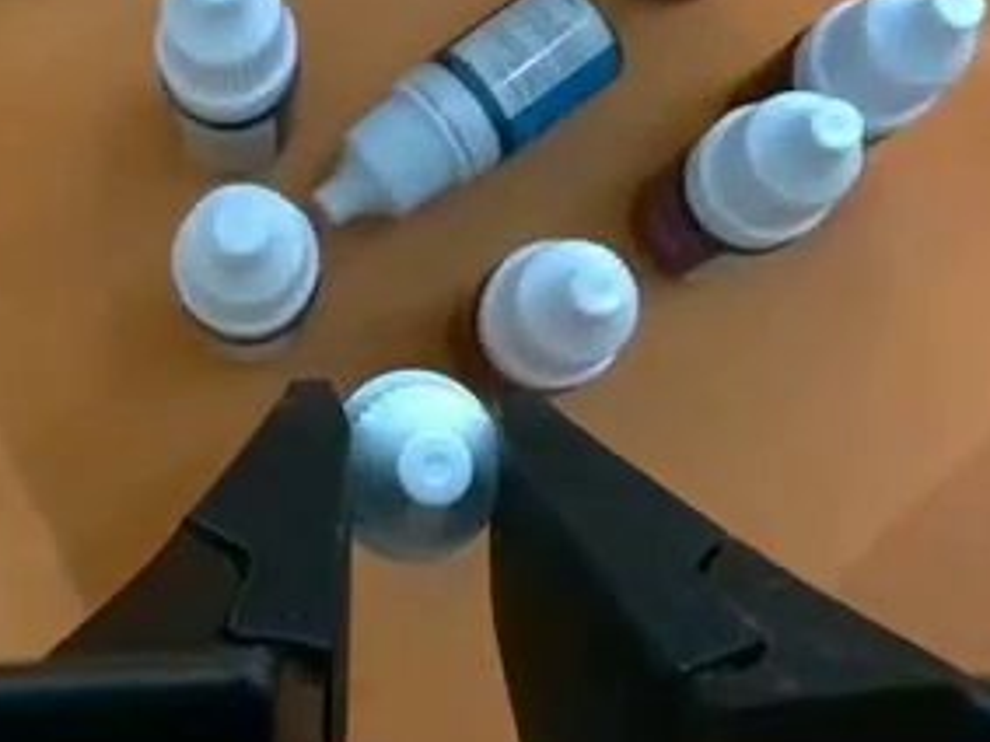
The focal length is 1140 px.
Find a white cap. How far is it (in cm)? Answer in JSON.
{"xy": [774, 162], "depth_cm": 13.2}
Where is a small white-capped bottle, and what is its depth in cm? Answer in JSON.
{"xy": [232, 57], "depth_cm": 13.3}
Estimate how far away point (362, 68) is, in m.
0.18
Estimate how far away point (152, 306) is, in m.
0.17
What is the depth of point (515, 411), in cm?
10.1
